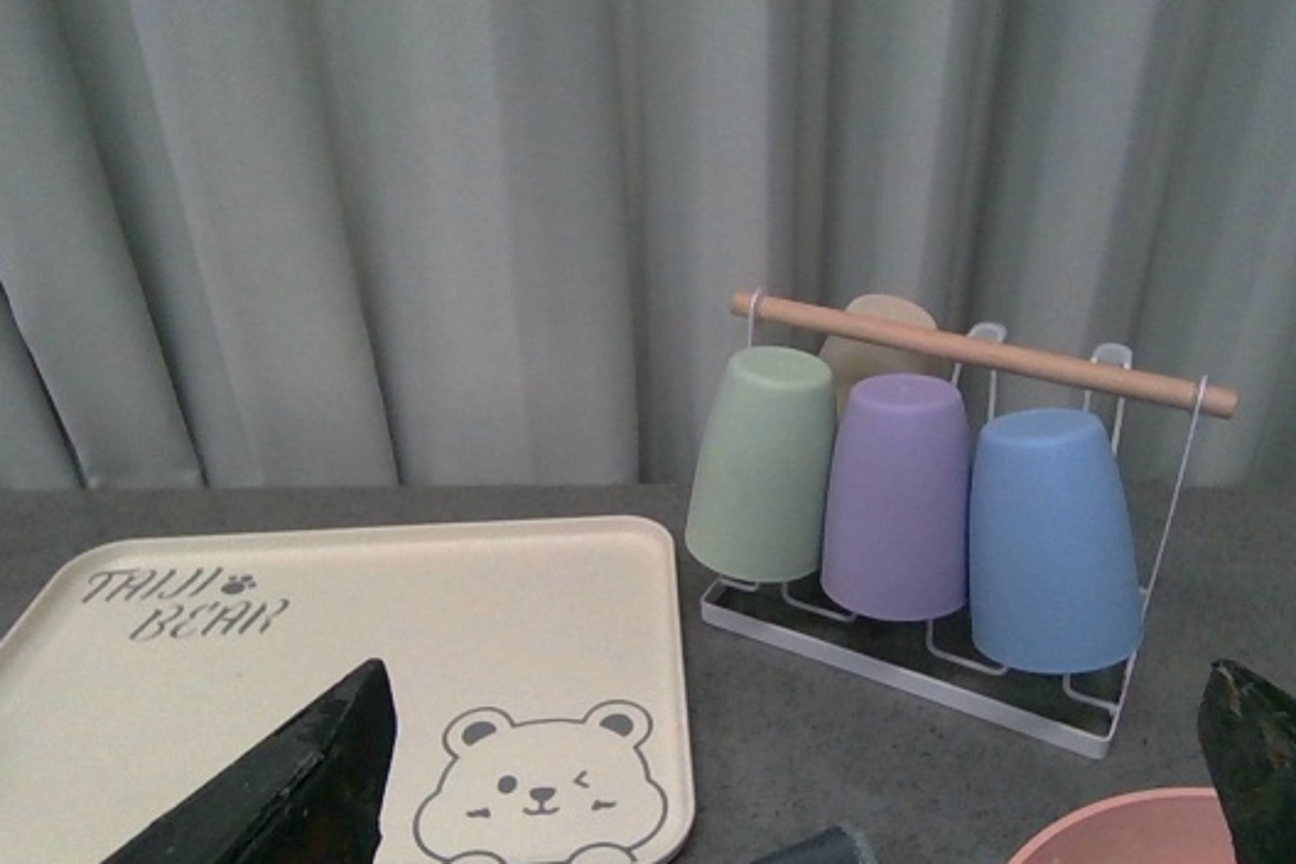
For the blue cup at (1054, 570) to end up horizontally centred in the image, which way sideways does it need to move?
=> Left
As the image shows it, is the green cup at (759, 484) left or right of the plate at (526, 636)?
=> Right
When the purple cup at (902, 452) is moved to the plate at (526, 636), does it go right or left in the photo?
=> Left
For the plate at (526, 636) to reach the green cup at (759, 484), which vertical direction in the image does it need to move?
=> Up
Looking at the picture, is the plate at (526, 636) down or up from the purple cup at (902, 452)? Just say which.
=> Down
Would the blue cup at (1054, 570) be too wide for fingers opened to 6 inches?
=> No
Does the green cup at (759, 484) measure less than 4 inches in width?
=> Yes
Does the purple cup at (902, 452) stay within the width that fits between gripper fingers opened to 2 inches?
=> No
